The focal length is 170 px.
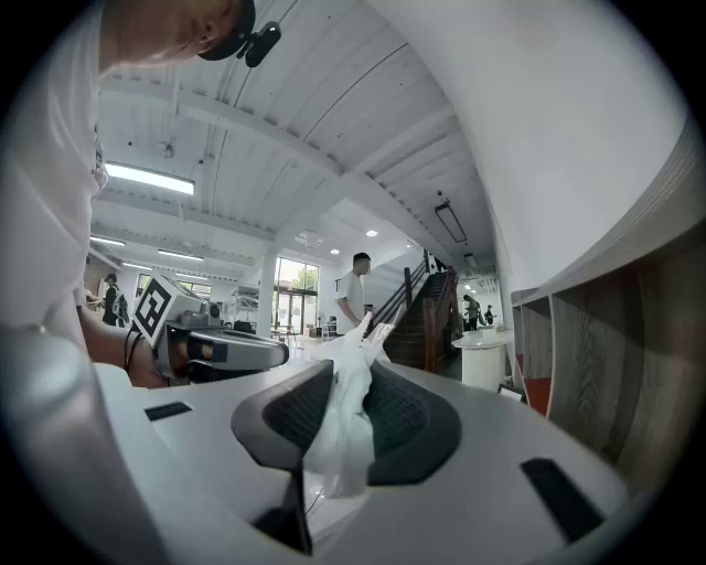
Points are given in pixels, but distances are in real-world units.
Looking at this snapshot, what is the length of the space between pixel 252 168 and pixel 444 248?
4020mm

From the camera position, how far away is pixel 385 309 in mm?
4236

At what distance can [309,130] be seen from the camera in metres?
1.222

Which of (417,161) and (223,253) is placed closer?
(417,161)

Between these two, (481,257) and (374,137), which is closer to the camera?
(374,137)

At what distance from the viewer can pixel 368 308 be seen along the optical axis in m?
3.823

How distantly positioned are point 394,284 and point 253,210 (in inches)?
153.87

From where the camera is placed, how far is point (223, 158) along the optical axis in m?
1.338

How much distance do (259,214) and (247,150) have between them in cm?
125.2

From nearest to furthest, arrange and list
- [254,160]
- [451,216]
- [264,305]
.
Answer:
1. [254,160]
2. [451,216]
3. [264,305]

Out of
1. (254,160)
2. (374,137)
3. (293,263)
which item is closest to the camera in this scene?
(374,137)

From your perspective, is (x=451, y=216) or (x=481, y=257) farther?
(x=481, y=257)

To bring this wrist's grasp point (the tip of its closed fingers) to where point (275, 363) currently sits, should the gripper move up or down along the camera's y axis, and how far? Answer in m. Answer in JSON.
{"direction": "down", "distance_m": 0.036}

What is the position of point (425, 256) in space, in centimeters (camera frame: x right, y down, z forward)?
(312.5, -108.7, 661.1)

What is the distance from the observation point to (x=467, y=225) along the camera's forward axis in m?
2.644

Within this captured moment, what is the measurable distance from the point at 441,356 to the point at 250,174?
15.327 ft

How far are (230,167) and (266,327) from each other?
2.851 meters

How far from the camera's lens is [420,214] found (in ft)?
8.197

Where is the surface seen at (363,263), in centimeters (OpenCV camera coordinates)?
(15.9, -24.7, 212.4)

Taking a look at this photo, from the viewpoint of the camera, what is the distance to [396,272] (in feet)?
16.084

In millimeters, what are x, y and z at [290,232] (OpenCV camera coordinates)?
(-1006, -835, 2614)

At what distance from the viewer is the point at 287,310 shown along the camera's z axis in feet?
18.606

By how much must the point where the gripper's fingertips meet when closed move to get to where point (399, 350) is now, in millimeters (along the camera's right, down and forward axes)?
(1092, 1462, 3356)

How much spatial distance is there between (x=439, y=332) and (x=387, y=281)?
1.934 metres

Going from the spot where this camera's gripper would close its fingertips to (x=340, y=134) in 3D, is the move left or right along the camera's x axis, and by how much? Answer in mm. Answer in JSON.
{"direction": "left", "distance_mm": 96}

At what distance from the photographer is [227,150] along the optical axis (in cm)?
126.1

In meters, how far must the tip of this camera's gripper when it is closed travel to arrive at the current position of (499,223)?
2.016
